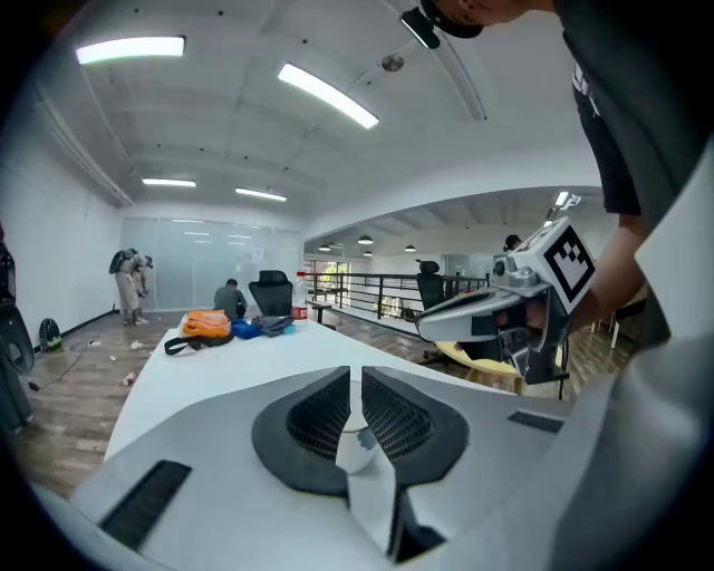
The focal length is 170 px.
the spot at [312, 181] depth ... 4.32 m.
the spot at [315, 145] camera depth ... 2.97 m.
the spot at [245, 201] behind the spot at [358, 152] (depth) ... 0.99 m.
distance from camera to the spot at [435, 248] ... 5.37 m.
the spot at [224, 197] distance from lens ... 3.74 m.
lens-to-spot at [239, 215] distance ... 4.10 m.
3D distance between the spot at [245, 201] and the spot at [239, 215] ... 0.51 m.
